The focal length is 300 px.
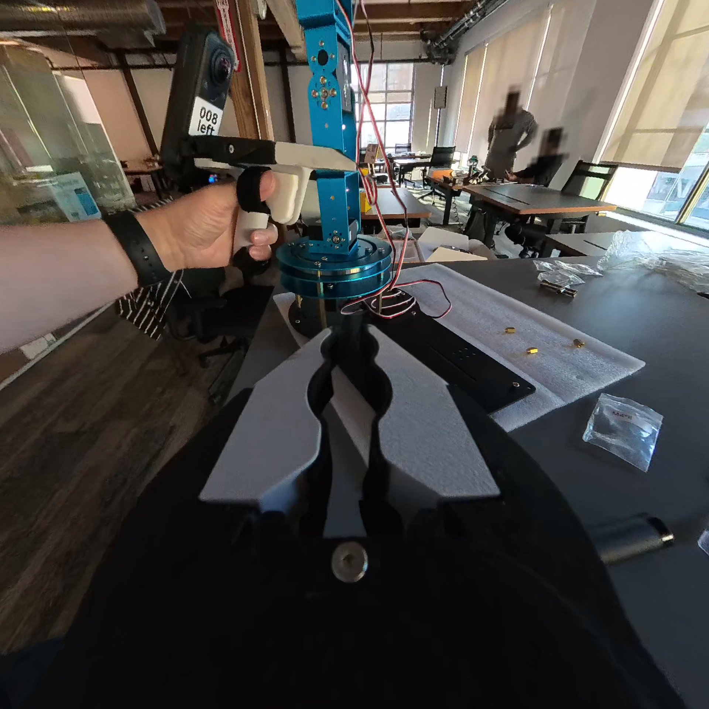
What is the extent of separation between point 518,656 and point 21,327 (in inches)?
13.10

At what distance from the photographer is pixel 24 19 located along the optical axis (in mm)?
3679

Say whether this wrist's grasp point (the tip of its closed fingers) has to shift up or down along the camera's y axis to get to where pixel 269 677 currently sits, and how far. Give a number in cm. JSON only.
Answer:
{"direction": "down", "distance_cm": 5.5}

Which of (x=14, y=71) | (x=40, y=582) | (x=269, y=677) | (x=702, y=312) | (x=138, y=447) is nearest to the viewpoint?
(x=269, y=677)

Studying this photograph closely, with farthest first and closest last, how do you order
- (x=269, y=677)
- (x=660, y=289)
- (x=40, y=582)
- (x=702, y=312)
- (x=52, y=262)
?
1. (x=40, y=582)
2. (x=660, y=289)
3. (x=702, y=312)
4. (x=52, y=262)
5. (x=269, y=677)

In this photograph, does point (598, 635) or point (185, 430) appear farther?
point (185, 430)

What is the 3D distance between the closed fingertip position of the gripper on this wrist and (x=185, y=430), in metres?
1.713

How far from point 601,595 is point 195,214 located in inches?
12.48

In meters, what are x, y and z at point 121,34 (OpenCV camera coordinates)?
(-3.383, -4.650, 4.323)

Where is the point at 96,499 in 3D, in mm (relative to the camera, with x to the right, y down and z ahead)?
(-1106, 621, 1274)

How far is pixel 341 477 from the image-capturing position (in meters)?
0.197

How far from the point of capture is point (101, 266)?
240mm

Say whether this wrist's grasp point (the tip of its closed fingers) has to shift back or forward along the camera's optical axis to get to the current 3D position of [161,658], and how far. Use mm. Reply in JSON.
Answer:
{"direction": "back", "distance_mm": 113}

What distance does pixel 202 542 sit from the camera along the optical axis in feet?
0.185

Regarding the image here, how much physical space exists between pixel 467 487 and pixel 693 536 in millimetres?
201

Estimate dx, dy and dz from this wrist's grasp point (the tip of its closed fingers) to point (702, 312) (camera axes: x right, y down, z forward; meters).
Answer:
(0.422, -0.038, 0.207)

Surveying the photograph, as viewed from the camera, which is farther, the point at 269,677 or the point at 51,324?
the point at 51,324

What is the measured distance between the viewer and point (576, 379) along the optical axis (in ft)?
0.867

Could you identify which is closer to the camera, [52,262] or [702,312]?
[52,262]

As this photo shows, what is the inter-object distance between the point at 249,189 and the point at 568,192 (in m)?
3.501

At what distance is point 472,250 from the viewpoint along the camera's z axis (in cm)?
154.5

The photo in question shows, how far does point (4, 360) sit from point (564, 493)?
115.76 inches

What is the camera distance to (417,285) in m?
0.431

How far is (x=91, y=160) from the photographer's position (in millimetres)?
2695

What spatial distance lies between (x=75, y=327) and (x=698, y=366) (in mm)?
3375

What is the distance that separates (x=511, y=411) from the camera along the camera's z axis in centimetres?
23.5

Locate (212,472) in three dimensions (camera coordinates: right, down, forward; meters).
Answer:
(-0.033, 0.027, 0.069)
